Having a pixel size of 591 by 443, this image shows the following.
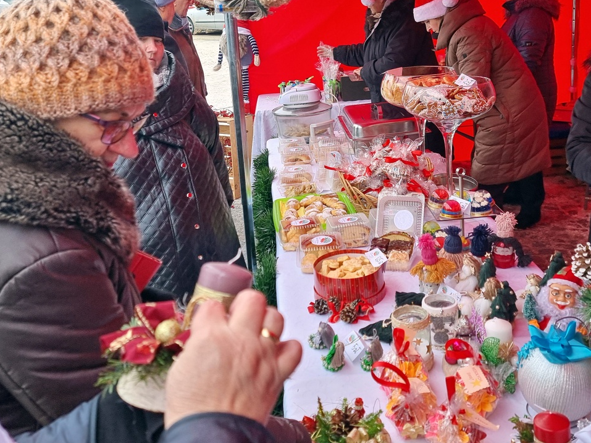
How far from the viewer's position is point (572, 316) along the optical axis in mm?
1445

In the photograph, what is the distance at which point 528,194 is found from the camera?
4.52 m

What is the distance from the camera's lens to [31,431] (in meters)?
1.15

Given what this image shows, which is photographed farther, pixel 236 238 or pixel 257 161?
pixel 257 161

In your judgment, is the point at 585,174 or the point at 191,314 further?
the point at 585,174

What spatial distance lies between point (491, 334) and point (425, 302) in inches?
9.6

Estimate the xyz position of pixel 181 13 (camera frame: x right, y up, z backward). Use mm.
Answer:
(-1004, 1844, -5057)

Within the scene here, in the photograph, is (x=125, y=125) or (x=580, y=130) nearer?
(x=125, y=125)

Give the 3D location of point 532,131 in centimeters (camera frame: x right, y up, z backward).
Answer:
(174, 66, -406)

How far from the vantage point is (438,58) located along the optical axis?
4557 mm

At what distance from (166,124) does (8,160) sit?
1.48 metres

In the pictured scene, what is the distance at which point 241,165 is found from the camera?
11.0 feet

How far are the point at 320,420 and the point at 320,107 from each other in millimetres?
3607

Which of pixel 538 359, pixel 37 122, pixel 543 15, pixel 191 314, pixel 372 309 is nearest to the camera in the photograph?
pixel 191 314

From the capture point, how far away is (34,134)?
1.04m

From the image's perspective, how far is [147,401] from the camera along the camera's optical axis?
0.78 meters

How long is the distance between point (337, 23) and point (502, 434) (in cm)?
642

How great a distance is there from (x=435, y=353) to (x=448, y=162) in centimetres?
98

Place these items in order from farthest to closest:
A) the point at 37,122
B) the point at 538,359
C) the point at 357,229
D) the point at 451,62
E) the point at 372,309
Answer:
the point at 451,62 → the point at 357,229 → the point at 372,309 → the point at 538,359 → the point at 37,122

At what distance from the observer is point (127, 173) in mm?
2394

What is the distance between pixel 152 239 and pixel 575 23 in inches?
224

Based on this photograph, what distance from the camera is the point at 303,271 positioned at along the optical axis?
229cm

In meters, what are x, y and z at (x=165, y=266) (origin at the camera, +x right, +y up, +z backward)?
(-0.53, -0.18, -2.49)
